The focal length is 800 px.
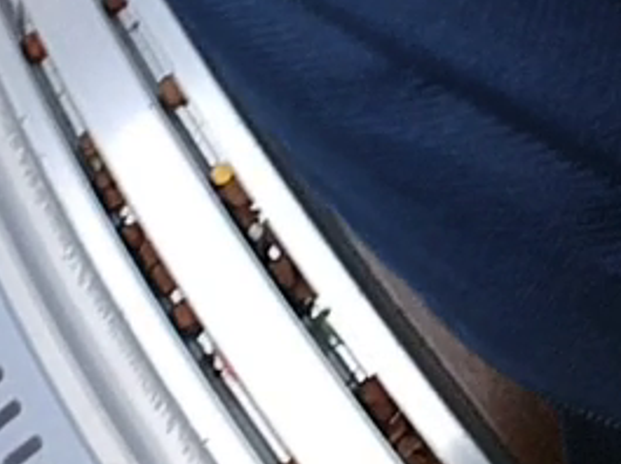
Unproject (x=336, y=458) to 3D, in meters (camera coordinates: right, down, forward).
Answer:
(0.005, 0.055, 0.190)

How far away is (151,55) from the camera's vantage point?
0.713 ft

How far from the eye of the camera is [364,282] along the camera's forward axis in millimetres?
193

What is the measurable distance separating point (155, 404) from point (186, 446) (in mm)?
13

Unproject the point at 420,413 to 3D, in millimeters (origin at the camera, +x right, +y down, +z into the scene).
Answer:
(25, 43, 186)

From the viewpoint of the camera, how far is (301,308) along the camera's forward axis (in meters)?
0.198

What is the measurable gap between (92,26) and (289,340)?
0.353ft

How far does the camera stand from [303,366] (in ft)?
0.641

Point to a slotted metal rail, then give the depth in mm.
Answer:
(41, 176), 222 mm

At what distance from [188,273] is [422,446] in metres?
0.073

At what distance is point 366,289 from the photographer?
19.2cm

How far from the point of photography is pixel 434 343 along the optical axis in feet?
0.611

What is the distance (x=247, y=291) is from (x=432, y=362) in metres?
0.049

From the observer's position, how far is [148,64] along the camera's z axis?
21.7 cm

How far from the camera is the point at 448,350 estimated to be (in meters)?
0.185
